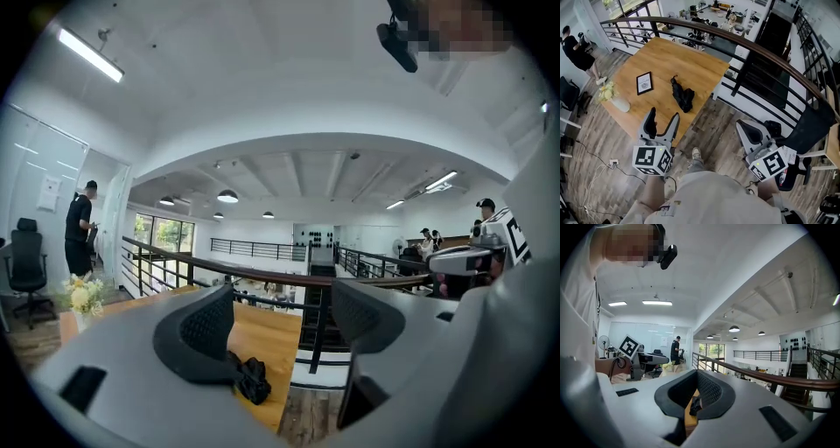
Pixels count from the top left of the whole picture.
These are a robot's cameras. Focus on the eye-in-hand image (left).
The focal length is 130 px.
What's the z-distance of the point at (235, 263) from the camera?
about 24.2 feet

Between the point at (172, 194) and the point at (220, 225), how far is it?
about 12.3 feet

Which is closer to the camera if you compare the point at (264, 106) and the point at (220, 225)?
the point at (264, 106)

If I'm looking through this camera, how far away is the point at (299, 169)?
about 15.2 feet

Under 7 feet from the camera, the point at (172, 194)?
no

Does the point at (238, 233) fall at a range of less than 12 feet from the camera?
no

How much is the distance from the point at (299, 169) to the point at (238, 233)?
about 16.9 feet

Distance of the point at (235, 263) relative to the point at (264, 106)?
about 25.2 feet

